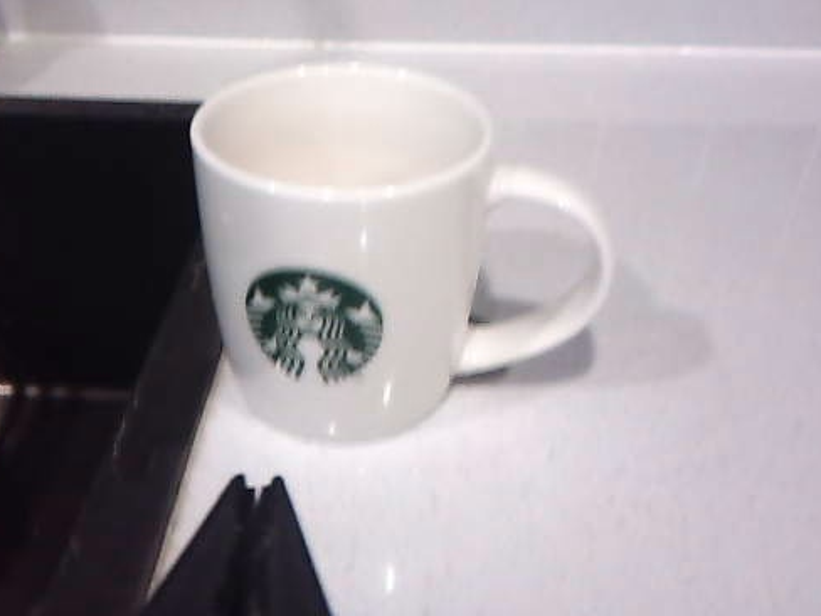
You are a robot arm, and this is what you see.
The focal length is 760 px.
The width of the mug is 10.9 centimetres.
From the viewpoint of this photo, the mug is 19.2 centimetres away.
